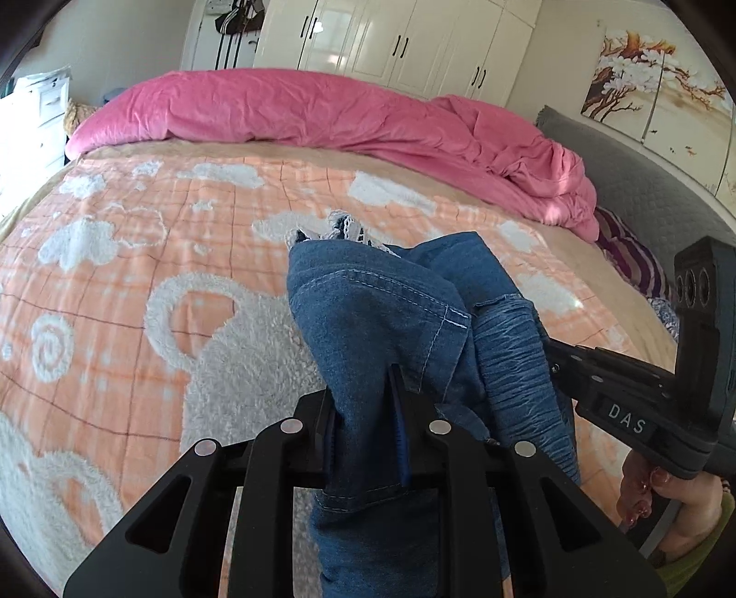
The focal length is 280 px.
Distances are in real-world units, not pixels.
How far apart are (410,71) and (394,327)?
2.69 metres

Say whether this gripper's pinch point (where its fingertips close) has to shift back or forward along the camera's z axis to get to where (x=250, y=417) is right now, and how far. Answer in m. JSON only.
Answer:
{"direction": "forward", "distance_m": 0.022}

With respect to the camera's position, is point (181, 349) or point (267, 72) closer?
point (181, 349)

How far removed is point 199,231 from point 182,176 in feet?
0.57

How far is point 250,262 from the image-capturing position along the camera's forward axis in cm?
24.8

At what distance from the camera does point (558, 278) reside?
432 mm

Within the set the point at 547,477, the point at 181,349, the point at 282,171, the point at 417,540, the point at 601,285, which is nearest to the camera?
the point at 547,477

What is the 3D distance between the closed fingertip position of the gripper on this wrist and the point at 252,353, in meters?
0.10

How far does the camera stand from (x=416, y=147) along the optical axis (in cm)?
62.3

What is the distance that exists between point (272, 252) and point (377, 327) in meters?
0.19

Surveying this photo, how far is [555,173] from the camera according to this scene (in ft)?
2.15

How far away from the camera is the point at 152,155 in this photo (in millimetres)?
368

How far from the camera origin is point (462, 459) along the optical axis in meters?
0.06

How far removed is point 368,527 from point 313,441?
44mm

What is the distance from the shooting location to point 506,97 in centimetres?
199.0

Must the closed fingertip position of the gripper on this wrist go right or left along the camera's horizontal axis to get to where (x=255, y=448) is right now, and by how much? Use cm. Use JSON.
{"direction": "left", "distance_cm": 3.0}

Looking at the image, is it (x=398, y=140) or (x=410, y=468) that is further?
(x=398, y=140)

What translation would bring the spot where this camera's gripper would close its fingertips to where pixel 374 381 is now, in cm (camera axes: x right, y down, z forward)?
(0.4, -0.5, -2.6)

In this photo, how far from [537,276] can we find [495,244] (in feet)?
0.30

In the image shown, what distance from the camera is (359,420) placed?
0.302 ft

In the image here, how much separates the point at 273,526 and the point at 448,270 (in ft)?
0.63

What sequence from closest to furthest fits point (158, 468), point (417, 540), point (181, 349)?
point (417, 540) < point (158, 468) < point (181, 349)

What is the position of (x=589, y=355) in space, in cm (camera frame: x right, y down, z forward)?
(13.8, 3.3, 13.2)

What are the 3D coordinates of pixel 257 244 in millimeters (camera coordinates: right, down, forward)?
(-110, -59, 269)

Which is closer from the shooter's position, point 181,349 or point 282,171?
point 181,349

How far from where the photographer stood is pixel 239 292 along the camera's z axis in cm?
21.9

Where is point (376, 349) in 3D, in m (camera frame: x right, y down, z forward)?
(0.004, 0.019, 0.114)
